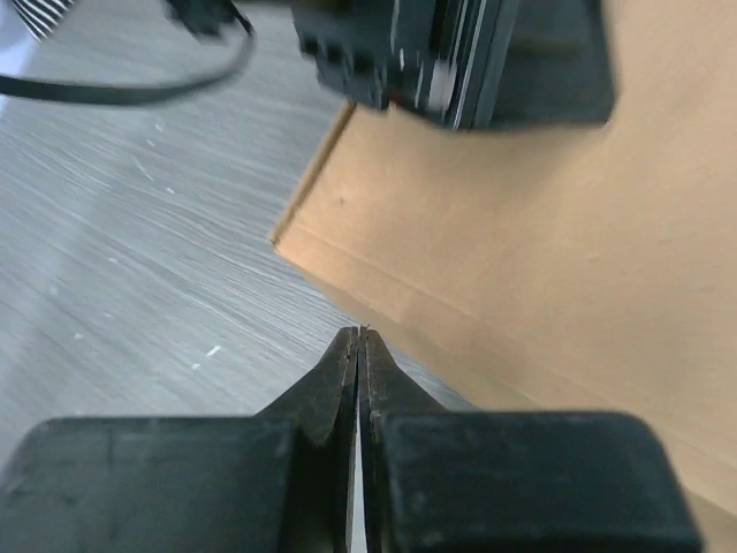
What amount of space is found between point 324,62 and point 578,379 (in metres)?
0.14

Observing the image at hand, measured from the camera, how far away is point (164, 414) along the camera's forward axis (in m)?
0.30

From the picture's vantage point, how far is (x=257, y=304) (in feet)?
0.97

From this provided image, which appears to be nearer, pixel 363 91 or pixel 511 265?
pixel 363 91

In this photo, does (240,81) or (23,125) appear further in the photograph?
(23,125)

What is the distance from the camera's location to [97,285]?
0.36 metres

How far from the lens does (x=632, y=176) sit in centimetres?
16.9

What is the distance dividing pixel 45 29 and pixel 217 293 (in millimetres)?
397

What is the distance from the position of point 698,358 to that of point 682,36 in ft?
0.41

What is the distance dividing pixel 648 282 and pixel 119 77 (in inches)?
17.79

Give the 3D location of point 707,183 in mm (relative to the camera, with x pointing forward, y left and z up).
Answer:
(159, -123, 35)

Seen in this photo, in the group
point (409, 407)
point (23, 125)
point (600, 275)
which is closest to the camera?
point (409, 407)

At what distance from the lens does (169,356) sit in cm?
31.3

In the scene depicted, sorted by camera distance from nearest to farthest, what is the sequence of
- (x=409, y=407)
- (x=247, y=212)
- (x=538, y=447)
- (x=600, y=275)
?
(x=538, y=447) < (x=409, y=407) < (x=600, y=275) < (x=247, y=212)

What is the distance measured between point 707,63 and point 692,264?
0.08 metres

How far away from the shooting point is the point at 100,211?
1.239 feet

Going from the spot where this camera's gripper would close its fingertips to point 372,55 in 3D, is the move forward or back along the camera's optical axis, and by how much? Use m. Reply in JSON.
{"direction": "back", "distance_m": 0.030}

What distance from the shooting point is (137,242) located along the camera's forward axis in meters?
0.35

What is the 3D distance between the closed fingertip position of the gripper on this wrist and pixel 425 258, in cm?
5.9

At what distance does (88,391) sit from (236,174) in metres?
0.20

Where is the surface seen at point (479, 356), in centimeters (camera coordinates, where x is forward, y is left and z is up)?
(17.5, -4.6, -2.9)

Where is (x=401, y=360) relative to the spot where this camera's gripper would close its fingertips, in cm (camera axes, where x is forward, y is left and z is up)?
(10.3, -2.4, -2.6)

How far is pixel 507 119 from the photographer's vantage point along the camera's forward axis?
0.13m

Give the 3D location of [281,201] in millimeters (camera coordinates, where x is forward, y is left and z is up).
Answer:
(308, 55, 55)

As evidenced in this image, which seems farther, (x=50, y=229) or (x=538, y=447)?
(x=50, y=229)

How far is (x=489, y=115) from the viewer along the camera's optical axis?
0.12 m

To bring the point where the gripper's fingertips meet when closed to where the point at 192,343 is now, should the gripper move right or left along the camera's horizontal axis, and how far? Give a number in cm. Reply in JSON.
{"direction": "left", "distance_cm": 11.3}
